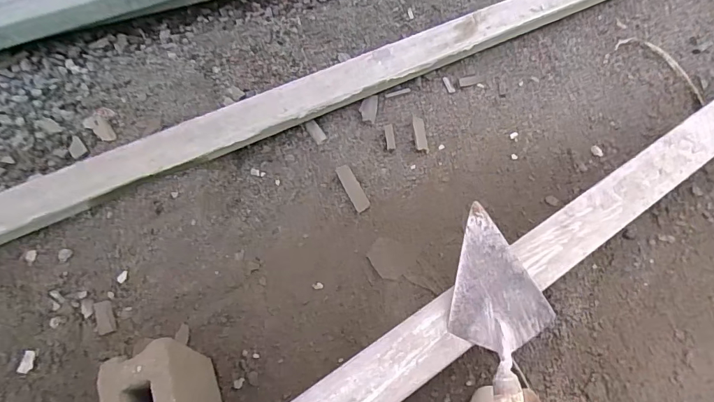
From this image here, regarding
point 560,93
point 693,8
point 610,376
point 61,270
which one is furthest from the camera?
point 693,8

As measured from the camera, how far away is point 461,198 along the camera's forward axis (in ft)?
2.904

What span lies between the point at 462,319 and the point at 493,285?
0.060m

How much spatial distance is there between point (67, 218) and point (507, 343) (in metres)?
0.823

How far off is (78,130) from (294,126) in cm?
43.7

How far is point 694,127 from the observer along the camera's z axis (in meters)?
0.733

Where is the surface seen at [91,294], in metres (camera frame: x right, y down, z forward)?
(-0.485, 0.174, 0.826)

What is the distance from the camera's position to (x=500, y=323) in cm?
53.4

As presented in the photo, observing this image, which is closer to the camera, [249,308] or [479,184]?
[249,308]

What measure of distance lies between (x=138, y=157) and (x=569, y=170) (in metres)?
0.884

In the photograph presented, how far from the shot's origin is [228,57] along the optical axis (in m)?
1.028

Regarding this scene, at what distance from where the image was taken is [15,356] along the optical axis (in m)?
0.798

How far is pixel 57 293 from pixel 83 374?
0.158m

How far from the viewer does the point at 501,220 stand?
85.6cm

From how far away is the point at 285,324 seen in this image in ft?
2.580

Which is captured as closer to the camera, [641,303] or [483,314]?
[483,314]

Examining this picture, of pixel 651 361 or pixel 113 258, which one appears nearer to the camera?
pixel 651 361

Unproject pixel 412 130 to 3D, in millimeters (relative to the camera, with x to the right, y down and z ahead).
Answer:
(126, -155, 962)

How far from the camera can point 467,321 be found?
549 millimetres

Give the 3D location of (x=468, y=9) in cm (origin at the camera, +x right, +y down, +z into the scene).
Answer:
(27.8, -47.1, 107.1)

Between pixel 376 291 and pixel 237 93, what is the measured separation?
1.816 ft

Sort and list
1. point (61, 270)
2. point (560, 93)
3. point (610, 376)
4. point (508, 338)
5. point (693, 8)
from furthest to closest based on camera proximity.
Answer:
point (693, 8) → point (560, 93) → point (61, 270) → point (610, 376) → point (508, 338)

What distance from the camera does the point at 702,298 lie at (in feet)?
2.453
